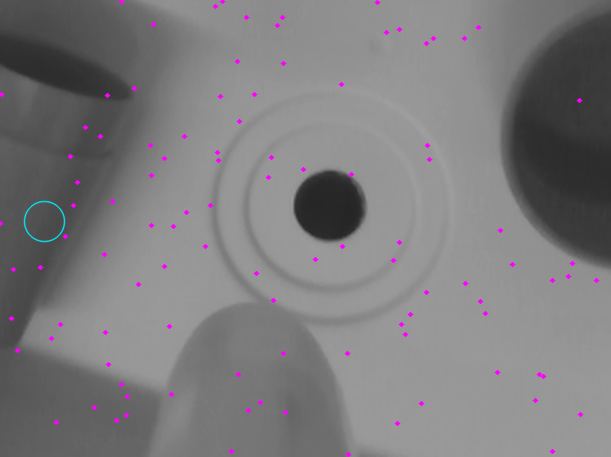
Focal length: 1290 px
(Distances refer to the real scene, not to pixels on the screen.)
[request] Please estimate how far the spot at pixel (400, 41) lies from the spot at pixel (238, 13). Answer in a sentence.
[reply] From the spot at pixel (400, 41) to the spot at pixel (238, 13) it is 4.0 cm.
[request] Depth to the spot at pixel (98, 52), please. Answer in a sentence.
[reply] The depth at the spot at pixel (98, 52) is 31.5 cm.
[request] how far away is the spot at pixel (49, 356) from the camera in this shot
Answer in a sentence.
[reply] Relative to the camera, the spot at pixel (49, 356) sits at a depth of 33.1 cm.
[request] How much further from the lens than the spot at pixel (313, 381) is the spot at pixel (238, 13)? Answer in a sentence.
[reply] In this image, the spot at pixel (238, 13) is behind the spot at pixel (313, 381) by roughly 15.3 cm.
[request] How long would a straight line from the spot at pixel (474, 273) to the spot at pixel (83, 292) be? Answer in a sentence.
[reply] The spot at pixel (83, 292) lies at a distance from the spot at pixel (474, 273) of about 9.9 cm.
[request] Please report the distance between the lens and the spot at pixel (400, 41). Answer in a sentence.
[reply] The spot at pixel (400, 41) sits 31.4 cm from the camera.
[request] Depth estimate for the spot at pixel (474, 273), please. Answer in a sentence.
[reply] The spot at pixel (474, 273) lies at roughly 32.6 cm from the camera.
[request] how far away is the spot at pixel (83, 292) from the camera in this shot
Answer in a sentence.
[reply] The distance from the camera to the spot at pixel (83, 292) is 32.8 cm.
